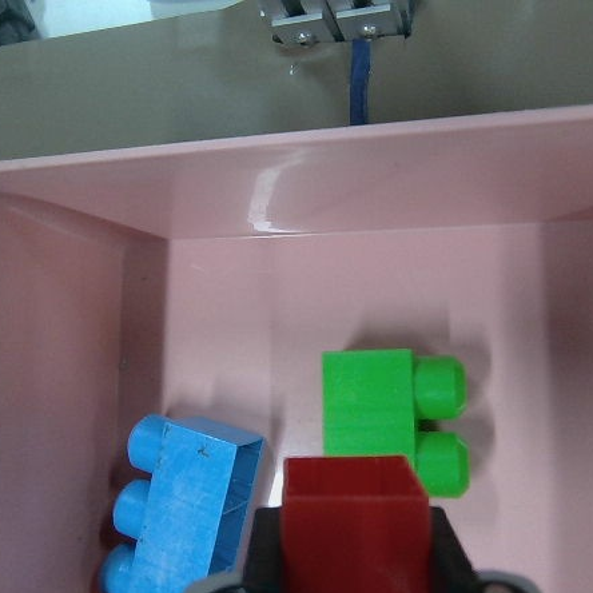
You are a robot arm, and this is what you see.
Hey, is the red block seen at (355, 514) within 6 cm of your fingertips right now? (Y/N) Y.
